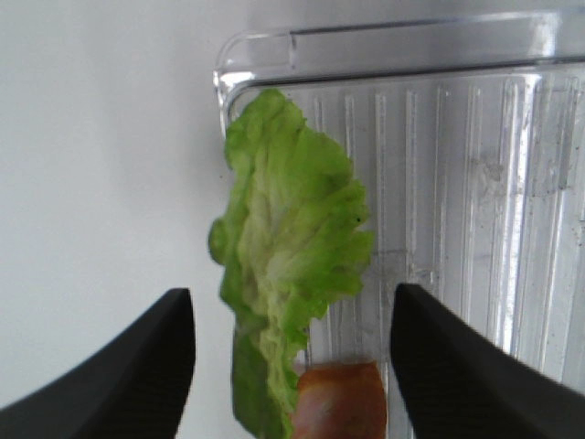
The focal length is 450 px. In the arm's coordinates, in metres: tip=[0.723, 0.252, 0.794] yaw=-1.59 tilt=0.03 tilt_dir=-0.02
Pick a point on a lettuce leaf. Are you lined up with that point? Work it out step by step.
Lettuce leaf: at (289, 246)
Going straight down, the gripper lands at: (290, 318)
Error right in the picture ≈ 0.000 m
Error up in the picture ≈ 0.003 m
Picture right, in the arm's axes = (cos(yaw), sin(yaw)) = (cos(-1.59), sin(-1.59)) = (-0.019, -1.000)
Picture up, in the arm's axes = (-sin(yaw), cos(yaw)) = (1.000, -0.019)
Move = error right * picture right + error up * picture up = 0.000 * (-0.019, -1.000) + 0.003 * (1.000, -0.019) = (0.003, 0.000) m
Goal = tip + move = (0.723, 0.252) + (0.003, 0.000) = (0.726, 0.252) m
Distance to move = sqrt(0.003^2 + 0.000^2) = 0.003 m
Lined up (within 0.02 m)? 0.003 < 0.02, so yes
